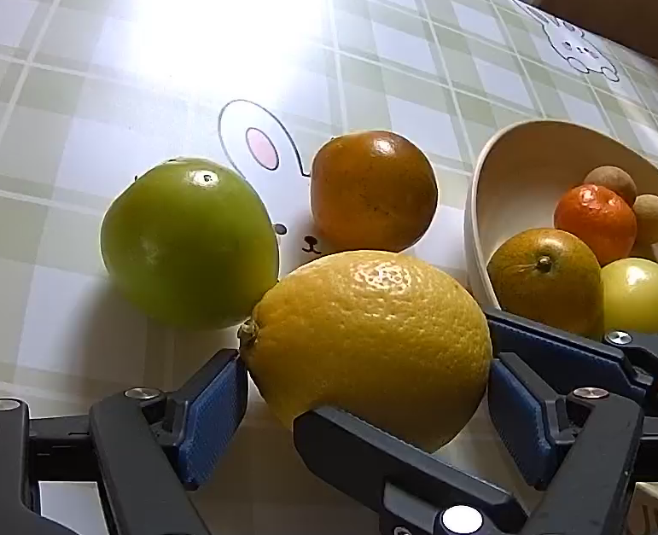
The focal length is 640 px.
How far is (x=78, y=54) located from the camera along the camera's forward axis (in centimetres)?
21.9

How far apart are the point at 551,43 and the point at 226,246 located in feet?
1.133

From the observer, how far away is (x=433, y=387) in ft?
0.460

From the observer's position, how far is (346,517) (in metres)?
0.167

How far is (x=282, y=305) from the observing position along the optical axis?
15.1 cm

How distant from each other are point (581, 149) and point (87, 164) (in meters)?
0.225

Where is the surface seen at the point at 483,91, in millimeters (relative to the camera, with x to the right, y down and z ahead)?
(82, -93, 325)

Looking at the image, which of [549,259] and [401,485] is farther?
[549,259]

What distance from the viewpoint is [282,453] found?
0.559 feet

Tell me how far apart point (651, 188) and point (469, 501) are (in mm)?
256

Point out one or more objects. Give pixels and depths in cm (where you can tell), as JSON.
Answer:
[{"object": "green apple", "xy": [190, 243], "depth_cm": 15.1}, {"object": "orange", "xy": [374, 192], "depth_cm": 19.7}, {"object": "big yellow lemon", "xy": [369, 337], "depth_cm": 14.0}, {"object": "cream bowl", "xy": [489, 183]}]

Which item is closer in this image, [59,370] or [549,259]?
[59,370]

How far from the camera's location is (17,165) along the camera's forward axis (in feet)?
0.603

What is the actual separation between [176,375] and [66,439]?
0.078 meters

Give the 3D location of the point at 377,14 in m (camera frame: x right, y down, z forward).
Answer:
(0.025, -0.136, 0.325)

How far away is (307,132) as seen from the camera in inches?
9.77

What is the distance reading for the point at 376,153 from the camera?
0.651ft

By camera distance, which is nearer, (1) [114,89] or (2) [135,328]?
(2) [135,328]
